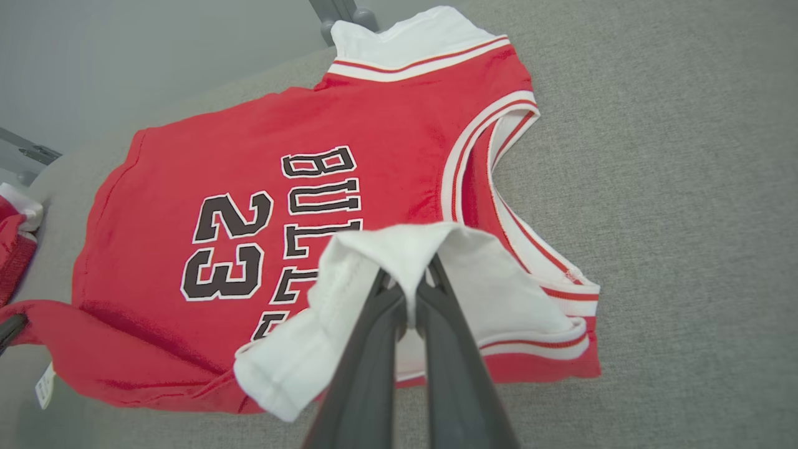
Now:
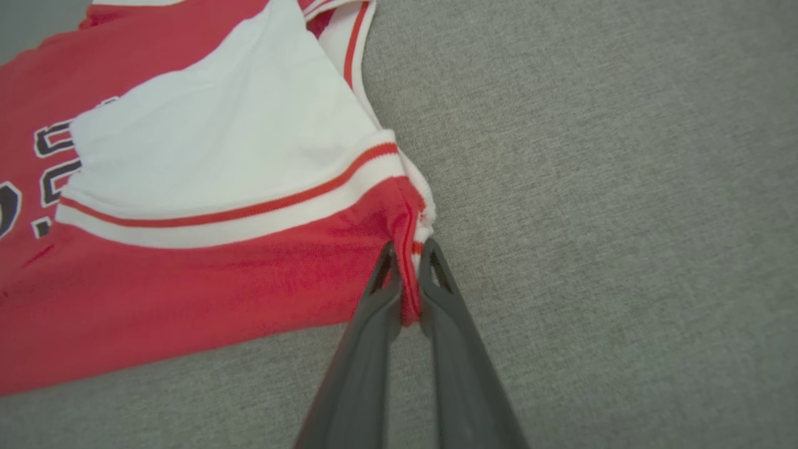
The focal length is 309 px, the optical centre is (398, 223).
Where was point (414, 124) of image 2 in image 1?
[593, 236]
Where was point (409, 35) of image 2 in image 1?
[589, 159]
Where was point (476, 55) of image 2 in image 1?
[647, 187]
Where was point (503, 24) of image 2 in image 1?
[671, 162]
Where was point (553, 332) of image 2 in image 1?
[692, 420]
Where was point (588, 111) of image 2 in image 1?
[739, 251]
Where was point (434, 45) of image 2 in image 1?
[611, 171]
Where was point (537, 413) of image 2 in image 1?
out of view
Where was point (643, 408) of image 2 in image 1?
out of view
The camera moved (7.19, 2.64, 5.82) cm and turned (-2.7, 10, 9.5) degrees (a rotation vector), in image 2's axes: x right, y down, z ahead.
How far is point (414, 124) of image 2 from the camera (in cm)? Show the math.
In image 1: (593, 236)
Lens distortion: small
With the camera's turn undone = (593, 236) rotated by (2.7, -10, -9.5) degrees = (523, 196)
Shift in x = 523 - 414 = 109 px
Pixels from centre = 523 - 398 = 125 px
Depth = (focal length * move right - pixels from centre * move ahead) / shift = (309 * 7.19 - 125 * 5.82) / 109 = (2221.71 - 727.5) / 109 = 1494.21 / 109 = 13.7 cm
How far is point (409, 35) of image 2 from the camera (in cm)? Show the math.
In image 1: (589, 159)
Lens distortion: small
With the camera's turn undone = (589, 159) rotated by (2.7, -10, -9.5) degrees = (510, 125)
Shift in x = 510 - 409 = 101 px
Pixels from centre = 510 - 398 = 112 px
Depth = (focal length * move right - pixels from centre * move ahead) / shift = (309 * 7.19 - 112 * 5.82) / 101 = (2221.71 - 651.84) / 101 = 1569.87 / 101 = 15.5 cm
